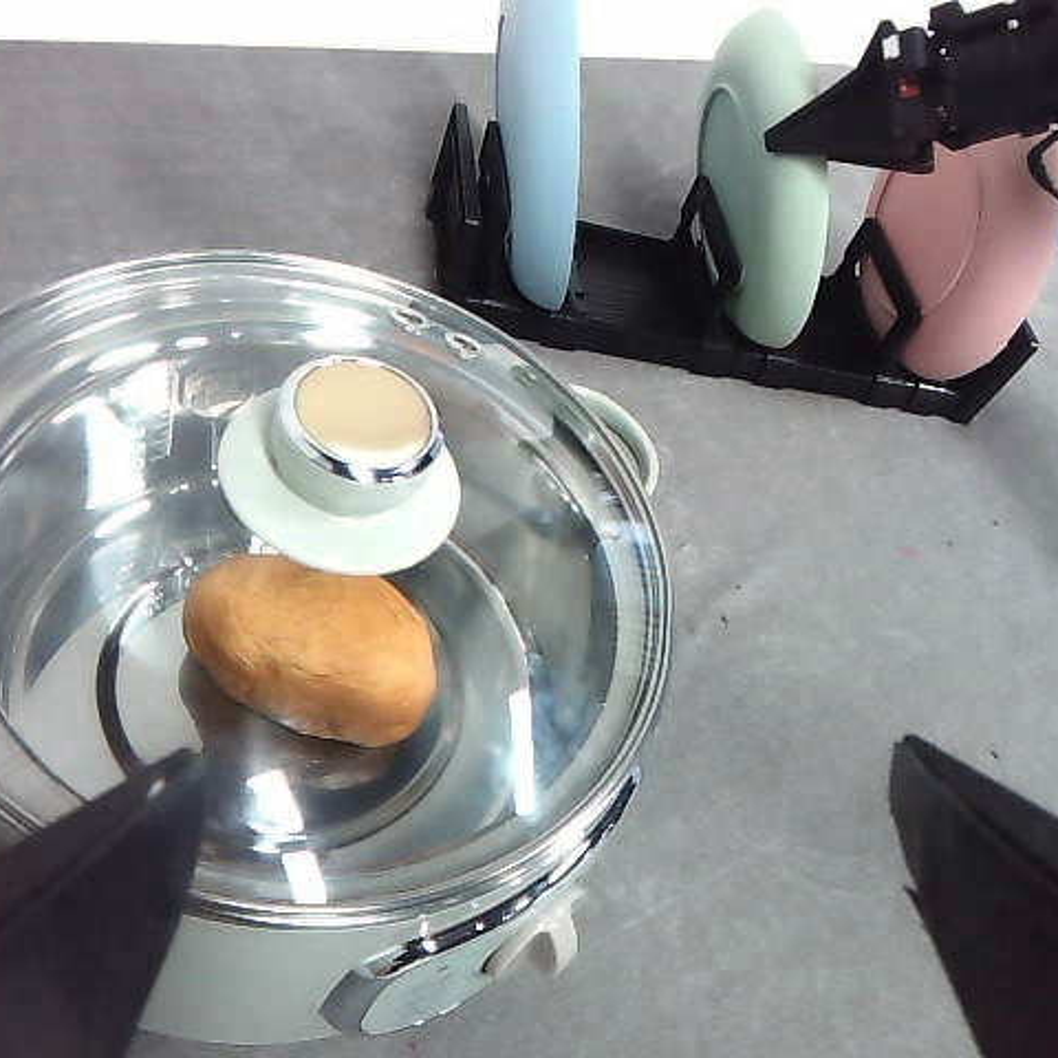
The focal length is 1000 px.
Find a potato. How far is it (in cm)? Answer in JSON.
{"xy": [327, 651], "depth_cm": 34.1}
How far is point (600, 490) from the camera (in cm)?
39.0
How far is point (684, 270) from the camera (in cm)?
71.1
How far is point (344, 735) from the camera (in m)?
0.359
